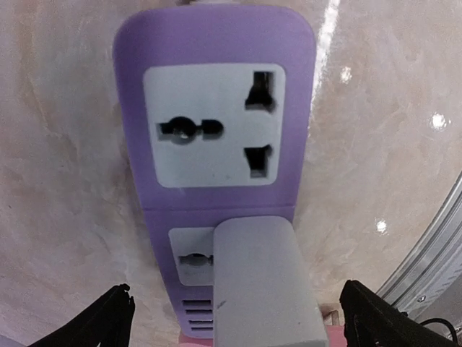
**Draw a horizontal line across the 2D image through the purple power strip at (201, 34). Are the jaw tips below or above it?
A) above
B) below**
B) below

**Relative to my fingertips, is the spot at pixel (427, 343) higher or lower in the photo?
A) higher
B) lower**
B) lower

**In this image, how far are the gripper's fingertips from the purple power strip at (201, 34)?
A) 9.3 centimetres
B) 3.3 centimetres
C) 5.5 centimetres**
A) 9.3 centimetres

